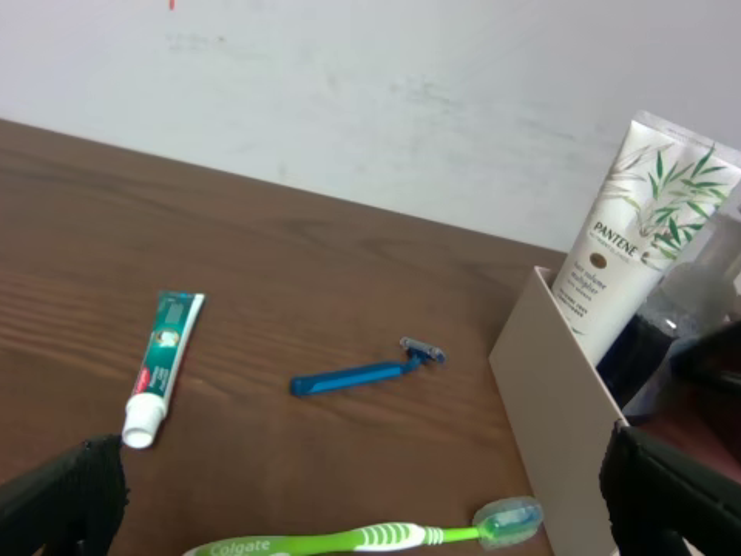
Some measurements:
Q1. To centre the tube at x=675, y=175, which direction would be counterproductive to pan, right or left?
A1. left

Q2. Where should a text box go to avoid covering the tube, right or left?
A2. left

